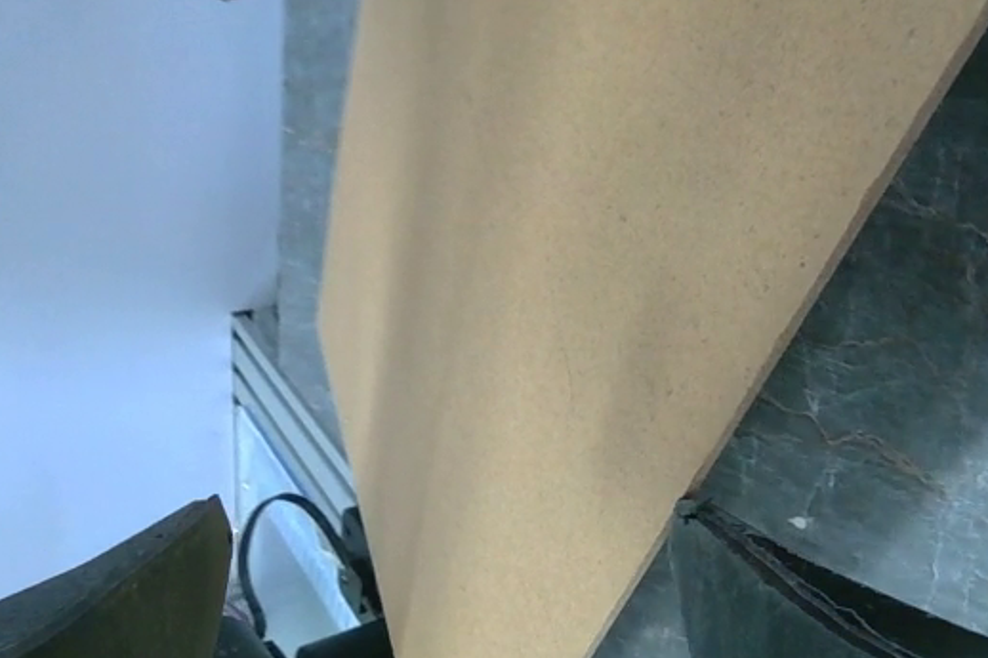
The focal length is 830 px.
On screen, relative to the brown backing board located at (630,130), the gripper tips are lower.
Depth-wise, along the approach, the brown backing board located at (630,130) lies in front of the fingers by 0.079 m.
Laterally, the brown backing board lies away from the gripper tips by 0.039 m right.
